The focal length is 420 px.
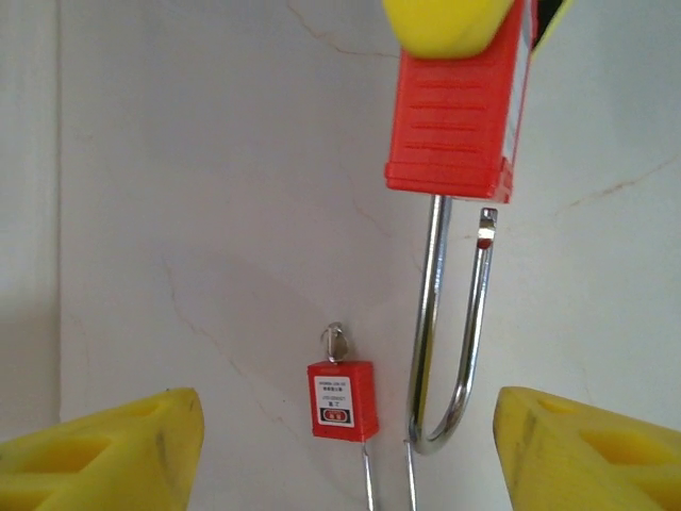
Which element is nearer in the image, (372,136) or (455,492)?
(455,492)

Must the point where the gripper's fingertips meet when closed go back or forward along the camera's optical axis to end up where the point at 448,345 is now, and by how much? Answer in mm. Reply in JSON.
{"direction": "forward", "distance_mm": 149}

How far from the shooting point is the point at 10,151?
49.9cm

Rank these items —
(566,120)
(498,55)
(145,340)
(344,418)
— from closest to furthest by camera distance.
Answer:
(498,55) → (566,120) → (344,418) → (145,340)

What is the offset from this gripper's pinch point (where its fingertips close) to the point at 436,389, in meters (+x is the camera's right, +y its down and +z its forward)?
(0.054, 0.044, 0.151)

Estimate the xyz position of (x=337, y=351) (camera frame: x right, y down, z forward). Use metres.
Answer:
(-0.002, 0.061, 0.265)

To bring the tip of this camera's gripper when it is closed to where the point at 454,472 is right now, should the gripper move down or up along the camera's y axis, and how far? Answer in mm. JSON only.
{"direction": "down", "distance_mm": 88}

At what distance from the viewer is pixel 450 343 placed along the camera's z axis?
0.24 metres

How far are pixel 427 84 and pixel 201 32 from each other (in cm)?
39.4

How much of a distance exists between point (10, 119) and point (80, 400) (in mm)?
349

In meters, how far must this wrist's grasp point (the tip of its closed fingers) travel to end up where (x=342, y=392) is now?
0.17

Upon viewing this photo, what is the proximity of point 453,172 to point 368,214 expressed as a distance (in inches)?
8.12

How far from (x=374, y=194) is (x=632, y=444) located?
22.1 centimetres

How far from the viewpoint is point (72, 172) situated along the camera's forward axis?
515 mm

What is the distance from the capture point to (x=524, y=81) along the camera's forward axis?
8.0cm

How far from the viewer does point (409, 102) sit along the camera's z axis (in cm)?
7.4

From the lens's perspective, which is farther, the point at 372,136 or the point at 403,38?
the point at 372,136

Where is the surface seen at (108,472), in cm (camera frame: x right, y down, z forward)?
(-3.4, 3.2, 6.0)

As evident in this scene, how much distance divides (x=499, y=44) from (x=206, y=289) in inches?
13.15

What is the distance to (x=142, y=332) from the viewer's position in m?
0.41

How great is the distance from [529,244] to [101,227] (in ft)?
1.46

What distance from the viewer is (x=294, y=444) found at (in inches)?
11.81

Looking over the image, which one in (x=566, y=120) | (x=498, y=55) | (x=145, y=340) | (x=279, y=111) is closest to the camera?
(x=498, y=55)

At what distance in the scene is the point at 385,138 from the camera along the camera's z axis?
27.4 cm

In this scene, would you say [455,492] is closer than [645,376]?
No

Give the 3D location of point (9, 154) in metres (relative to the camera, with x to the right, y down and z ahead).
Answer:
(-0.399, -0.120, 0.498)

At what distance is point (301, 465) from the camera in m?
0.29
